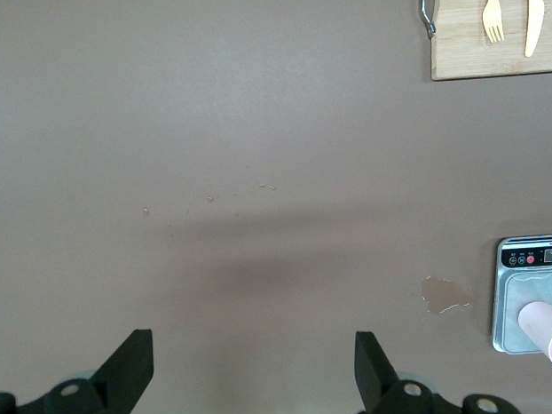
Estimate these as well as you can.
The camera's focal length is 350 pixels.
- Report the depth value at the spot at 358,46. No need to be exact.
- 507 mm
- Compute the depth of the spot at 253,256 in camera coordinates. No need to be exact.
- 564 mm
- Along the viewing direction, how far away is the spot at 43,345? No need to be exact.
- 584 mm
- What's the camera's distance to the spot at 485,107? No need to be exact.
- 528 mm
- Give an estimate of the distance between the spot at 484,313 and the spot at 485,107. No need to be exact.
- 345 mm
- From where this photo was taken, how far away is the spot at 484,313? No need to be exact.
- 591 mm
